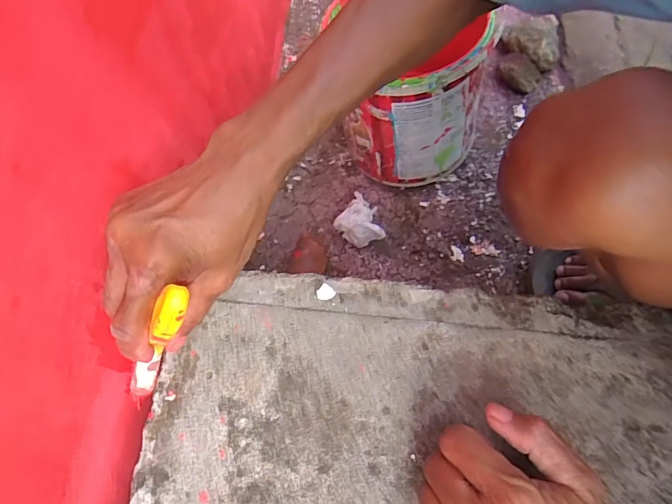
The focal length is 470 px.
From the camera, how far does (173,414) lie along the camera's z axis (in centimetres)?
29.8

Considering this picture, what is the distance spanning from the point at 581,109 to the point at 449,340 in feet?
0.523

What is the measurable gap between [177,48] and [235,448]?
314mm

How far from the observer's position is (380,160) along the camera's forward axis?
1.932 ft

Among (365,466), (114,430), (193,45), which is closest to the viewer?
(365,466)

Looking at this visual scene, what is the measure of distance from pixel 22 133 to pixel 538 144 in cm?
24.9

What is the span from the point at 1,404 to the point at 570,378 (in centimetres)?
31.6

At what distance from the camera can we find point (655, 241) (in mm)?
213

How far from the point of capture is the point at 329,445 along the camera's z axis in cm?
28.7

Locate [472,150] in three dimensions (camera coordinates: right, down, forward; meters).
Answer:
(0.192, -0.143, 0.658)

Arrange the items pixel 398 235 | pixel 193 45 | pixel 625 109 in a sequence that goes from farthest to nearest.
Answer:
pixel 398 235 → pixel 193 45 → pixel 625 109

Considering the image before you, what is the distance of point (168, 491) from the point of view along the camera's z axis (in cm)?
28.1

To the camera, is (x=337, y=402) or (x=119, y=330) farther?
(x=337, y=402)

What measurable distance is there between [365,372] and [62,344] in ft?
0.593

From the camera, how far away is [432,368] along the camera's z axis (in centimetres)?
30.2

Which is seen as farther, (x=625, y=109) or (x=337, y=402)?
(x=337, y=402)

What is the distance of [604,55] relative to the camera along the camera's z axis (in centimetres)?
67.1

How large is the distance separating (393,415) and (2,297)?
0.220 meters

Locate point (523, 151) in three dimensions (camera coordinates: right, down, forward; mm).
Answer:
(93, -50, 232)

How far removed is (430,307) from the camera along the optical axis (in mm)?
321

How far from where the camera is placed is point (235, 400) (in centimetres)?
30.0

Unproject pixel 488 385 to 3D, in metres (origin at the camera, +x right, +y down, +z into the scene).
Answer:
(0.096, 0.084, 0.296)

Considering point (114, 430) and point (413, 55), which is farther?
point (114, 430)
